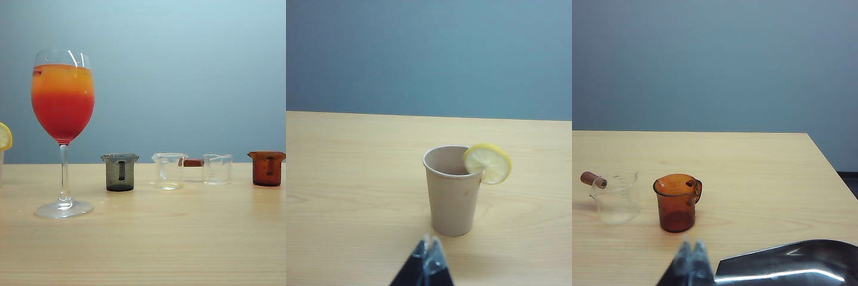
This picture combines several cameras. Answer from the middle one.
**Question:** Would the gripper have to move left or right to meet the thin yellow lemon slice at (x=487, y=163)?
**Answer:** Right

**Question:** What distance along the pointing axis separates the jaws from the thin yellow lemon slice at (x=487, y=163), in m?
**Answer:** About 0.180 metres

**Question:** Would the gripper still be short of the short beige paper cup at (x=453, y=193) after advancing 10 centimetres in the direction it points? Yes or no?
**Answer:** Yes

